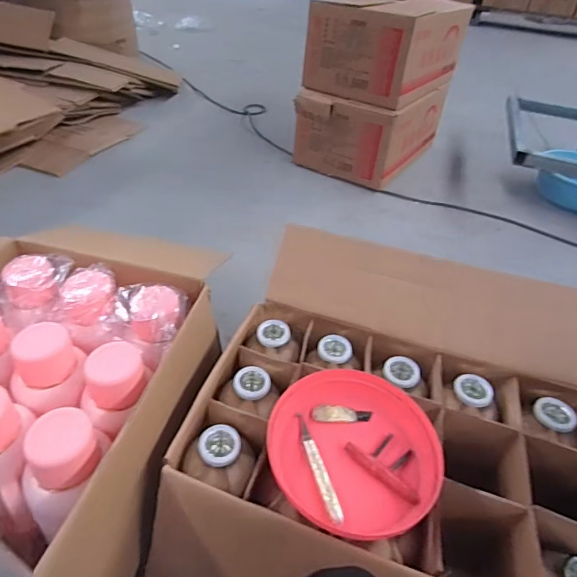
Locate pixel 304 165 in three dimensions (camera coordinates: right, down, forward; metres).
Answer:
(0.063, -0.508, 1.787)

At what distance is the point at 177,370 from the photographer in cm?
72.0

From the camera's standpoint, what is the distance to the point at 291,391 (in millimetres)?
692

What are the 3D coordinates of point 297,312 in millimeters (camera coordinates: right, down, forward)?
(15, 44, 872)

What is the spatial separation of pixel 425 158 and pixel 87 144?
4.716ft

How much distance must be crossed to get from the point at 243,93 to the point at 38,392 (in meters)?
2.06

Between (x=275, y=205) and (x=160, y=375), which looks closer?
(x=160, y=375)

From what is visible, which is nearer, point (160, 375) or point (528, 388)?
point (160, 375)

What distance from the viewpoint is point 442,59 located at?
5.585ft

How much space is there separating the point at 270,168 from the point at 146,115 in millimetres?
727

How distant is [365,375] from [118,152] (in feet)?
5.03

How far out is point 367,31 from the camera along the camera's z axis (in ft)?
4.86

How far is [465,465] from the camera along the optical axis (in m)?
0.80

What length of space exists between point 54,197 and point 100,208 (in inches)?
6.25

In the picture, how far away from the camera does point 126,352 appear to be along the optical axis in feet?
2.29

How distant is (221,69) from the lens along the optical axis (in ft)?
8.53

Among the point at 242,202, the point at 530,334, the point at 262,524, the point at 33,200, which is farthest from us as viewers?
the point at 242,202

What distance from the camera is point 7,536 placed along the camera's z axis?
68.0 centimetres

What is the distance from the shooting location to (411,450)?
0.67 m

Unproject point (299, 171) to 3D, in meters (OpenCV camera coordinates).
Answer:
(0.045, -0.497, 1.835)

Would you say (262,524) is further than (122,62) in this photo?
No

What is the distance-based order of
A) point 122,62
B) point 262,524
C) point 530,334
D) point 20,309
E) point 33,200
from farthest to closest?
1. point 122,62
2. point 33,200
3. point 530,334
4. point 20,309
5. point 262,524

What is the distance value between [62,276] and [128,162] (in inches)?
43.96
